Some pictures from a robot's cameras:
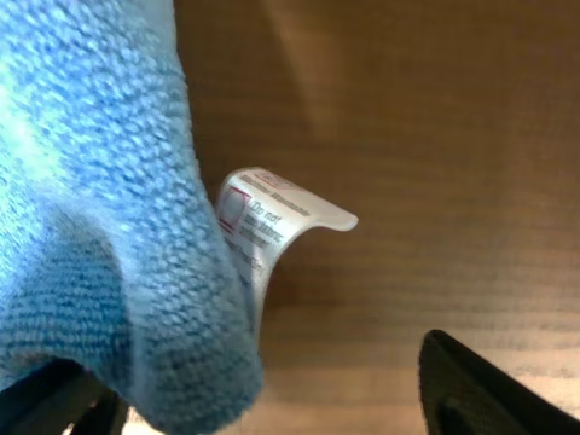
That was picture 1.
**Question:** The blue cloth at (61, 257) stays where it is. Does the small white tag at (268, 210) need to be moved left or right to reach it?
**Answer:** left

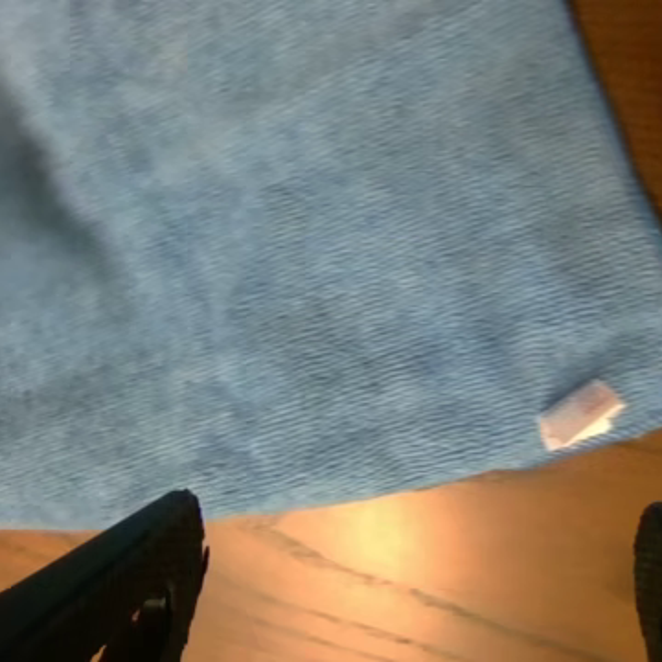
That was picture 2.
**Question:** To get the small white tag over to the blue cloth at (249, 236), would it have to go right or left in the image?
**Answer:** left

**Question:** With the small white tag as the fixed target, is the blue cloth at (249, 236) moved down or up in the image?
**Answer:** down

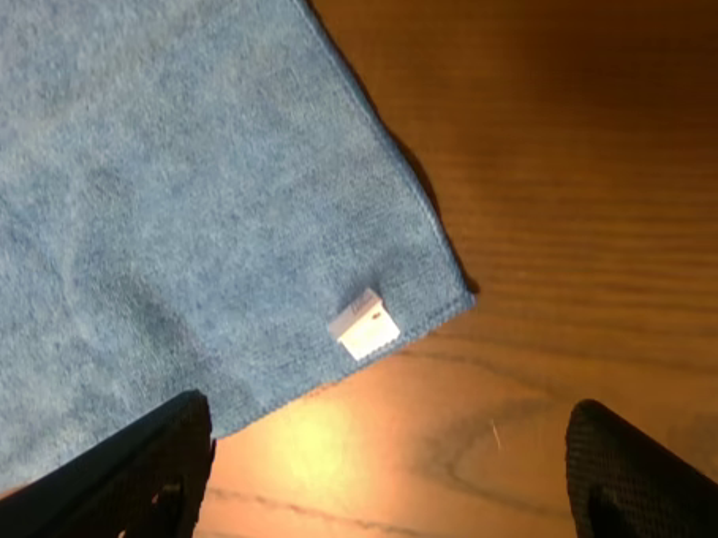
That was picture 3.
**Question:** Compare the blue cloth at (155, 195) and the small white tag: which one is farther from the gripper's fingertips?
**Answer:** the blue cloth

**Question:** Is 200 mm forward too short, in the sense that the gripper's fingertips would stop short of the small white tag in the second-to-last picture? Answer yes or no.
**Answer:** no

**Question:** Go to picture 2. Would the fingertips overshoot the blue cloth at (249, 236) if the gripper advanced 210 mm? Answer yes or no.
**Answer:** yes

